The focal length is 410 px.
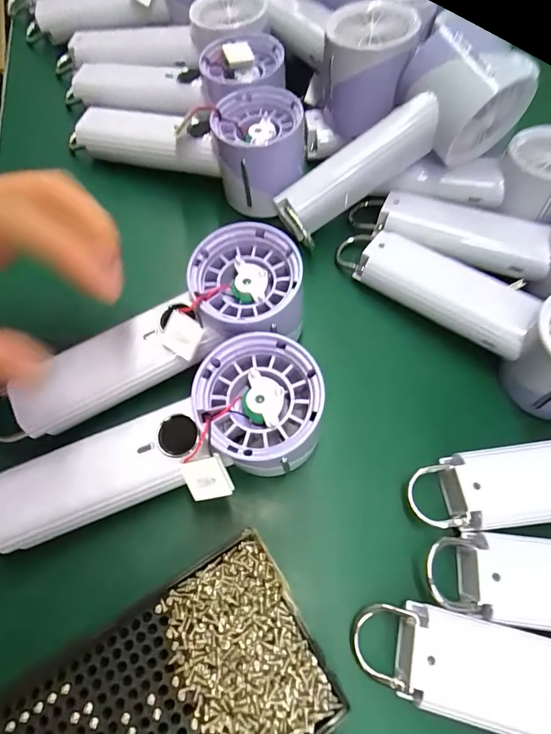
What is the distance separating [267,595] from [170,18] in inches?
17.67

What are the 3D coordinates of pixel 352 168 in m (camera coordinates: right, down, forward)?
(0.051, -0.131, 0.268)

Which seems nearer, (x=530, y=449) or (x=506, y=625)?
(x=506, y=625)

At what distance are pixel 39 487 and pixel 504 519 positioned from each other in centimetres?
24.1

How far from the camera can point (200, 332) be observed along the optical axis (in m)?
0.21

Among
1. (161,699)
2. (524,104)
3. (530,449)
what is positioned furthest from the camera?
(524,104)

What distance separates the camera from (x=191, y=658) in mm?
186

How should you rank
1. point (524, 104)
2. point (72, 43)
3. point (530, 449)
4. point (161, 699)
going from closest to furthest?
1. point (161, 699)
2. point (530, 449)
3. point (524, 104)
4. point (72, 43)

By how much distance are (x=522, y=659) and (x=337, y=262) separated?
0.817 feet

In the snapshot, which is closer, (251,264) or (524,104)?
(251,264)

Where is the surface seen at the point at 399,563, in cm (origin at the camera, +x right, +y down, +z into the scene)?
(7.1, 11.3, 23.3)

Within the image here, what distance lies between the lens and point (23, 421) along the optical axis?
218 mm

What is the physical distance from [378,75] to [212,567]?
320 mm

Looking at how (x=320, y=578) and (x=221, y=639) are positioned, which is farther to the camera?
(x=320, y=578)

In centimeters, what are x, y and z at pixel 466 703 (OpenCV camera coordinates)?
(8.3, 14.7, 17.5)

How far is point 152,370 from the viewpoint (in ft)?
0.74

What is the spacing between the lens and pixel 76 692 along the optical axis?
181mm

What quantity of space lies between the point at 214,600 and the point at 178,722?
1.96 inches

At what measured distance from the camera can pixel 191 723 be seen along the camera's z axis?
0.584 ft

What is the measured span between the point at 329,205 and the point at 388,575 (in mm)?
241

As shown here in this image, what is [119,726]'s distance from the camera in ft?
0.58

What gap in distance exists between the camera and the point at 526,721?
0.17m

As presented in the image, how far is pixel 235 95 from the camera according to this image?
0.930ft
